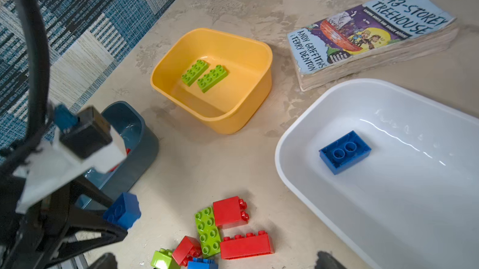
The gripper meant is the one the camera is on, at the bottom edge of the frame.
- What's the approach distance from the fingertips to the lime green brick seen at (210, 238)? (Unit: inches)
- Looks like 6.1 in.
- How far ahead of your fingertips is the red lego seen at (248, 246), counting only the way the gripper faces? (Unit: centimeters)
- Something like 12.1 cm.
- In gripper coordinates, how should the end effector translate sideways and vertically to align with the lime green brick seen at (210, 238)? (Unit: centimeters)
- Move 1.0 cm left and 15.5 cm down.
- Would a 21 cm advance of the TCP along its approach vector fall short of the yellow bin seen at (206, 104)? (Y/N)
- Y.
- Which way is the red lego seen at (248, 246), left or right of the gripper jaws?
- For the red lego seen at (248, 246), it's right.
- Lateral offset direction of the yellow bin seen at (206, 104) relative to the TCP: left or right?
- The answer is left.
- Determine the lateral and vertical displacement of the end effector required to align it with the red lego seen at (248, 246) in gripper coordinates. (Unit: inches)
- It's 1.6 in right and 5.1 in down in the gripper's frame.
